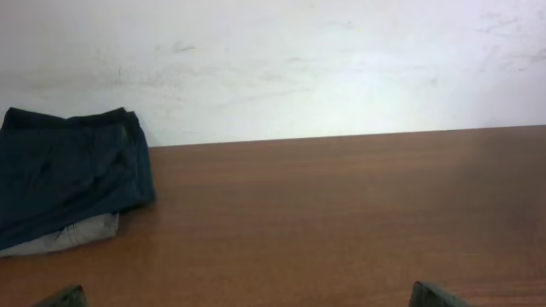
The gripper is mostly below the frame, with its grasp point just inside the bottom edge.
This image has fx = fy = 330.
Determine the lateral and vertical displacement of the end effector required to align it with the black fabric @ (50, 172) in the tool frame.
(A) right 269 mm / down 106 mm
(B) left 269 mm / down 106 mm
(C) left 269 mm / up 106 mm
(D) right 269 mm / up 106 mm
(B) left 269 mm / down 106 mm
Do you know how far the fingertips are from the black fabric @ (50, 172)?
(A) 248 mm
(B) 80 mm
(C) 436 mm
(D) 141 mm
(C) 436 mm
